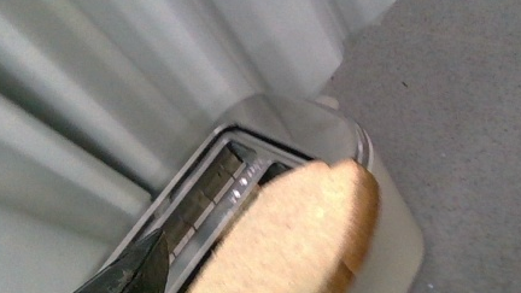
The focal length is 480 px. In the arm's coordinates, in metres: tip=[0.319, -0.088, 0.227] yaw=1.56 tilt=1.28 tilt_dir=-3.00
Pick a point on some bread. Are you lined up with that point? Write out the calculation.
Bread: at (279, 256)
Where the gripper would land, going straight down: below the image
Gap right in the image ≈ -0.086 m
Gap up in the image ≈ 0.067 m
Image right, in the arm's axes = (cos(yaw), sin(yaw)) = (cos(1.56), sin(1.56)) = (0.011, 1.000)
Image up, in the arm's axes = (-sin(yaw), cos(yaw)) = (-1.000, 0.011)
Move = gap right × image right + gap up × image up = -0.086 × (0.011, 1.000) + 0.067 × (-1.000, 0.011) = (-0.068, -0.085) m
New position = tip + move = (0.319, -0.088) + (-0.068, -0.085) = (0.251, -0.173) m
Distance to move = √((-0.068)² + (-0.085)²) = 0.109 m
Lined up (within 0.02 m)? 0.109 ≥ 0.02, so no
